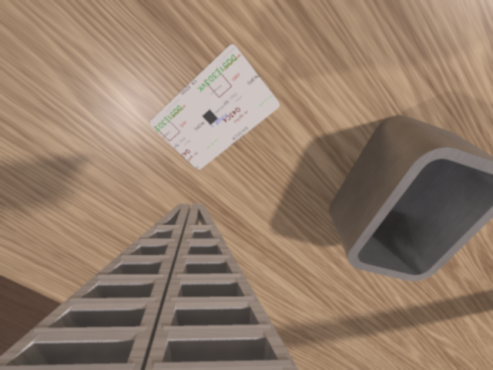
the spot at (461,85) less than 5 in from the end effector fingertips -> No
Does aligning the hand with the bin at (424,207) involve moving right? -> Yes
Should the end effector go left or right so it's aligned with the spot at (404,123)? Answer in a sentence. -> To line up with the spot at (404,123), the gripper must shift right.
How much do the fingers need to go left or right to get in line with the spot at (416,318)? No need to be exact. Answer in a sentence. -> The lateral offset of the spot at (416,318) from the gripper fingertips is 9 in right.
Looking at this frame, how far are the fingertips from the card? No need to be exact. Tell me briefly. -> Straight-line range from the fingertips to the card: 4 in.
